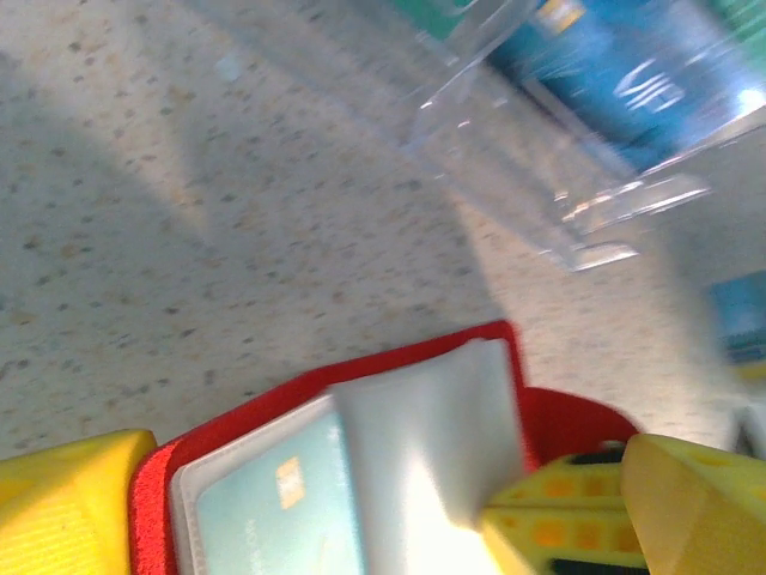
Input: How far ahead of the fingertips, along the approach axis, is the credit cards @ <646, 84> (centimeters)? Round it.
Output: Roughly 11 cm.
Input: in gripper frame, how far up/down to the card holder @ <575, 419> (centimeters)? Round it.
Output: Down 6 cm.
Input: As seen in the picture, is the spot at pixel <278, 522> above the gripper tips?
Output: No.
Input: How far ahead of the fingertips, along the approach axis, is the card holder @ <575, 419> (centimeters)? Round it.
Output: Roughly 7 cm.
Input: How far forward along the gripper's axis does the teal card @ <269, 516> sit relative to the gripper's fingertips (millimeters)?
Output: Roughly 15 mm.
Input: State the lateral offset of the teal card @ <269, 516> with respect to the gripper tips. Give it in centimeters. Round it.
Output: Left 3 cm.
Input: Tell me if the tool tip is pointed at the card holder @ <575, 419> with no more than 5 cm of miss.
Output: No.
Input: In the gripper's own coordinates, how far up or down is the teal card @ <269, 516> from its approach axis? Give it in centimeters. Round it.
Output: Down 4 cm.
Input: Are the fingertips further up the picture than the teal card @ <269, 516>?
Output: Yes.
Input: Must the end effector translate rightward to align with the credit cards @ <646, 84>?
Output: Yes.
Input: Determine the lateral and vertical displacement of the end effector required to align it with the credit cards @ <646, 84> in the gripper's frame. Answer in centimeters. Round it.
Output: Right 9 cm, then up 6 cm.
